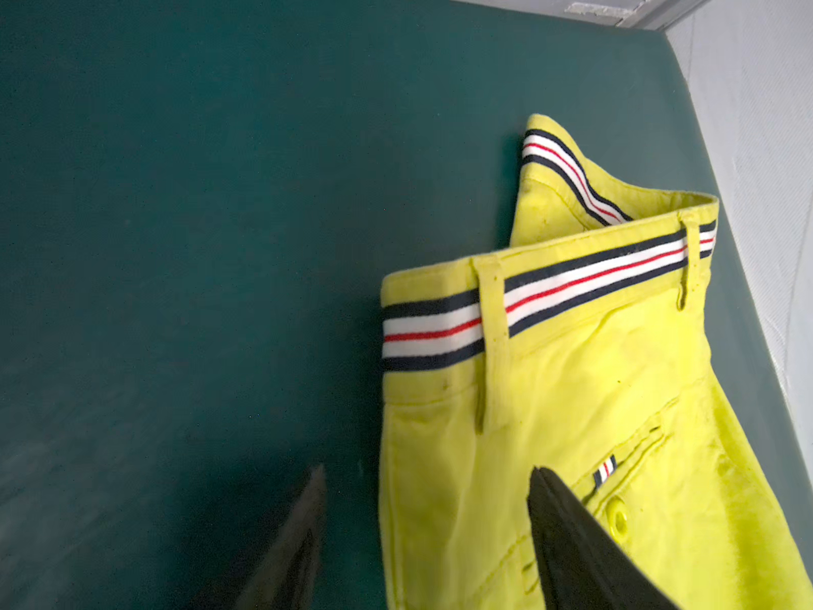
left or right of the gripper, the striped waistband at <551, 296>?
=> Right
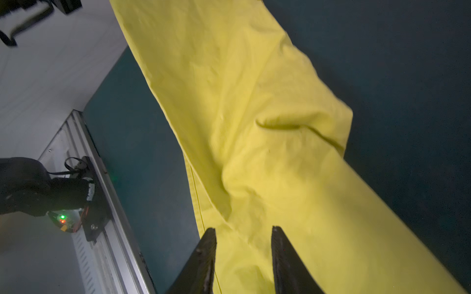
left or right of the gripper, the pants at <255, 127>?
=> Right
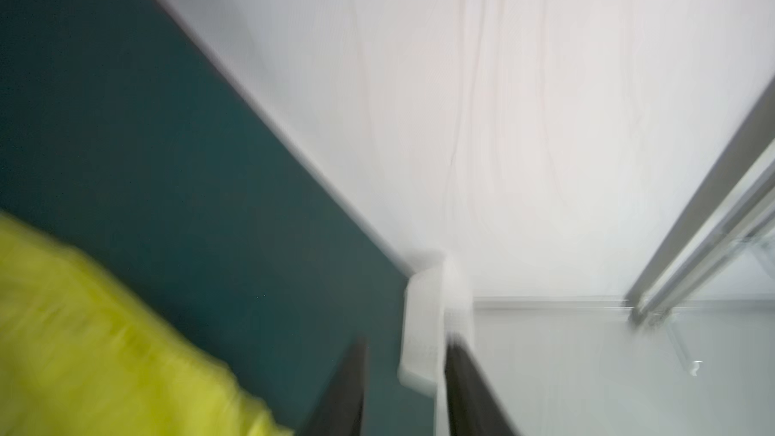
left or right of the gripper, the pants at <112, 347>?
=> Left
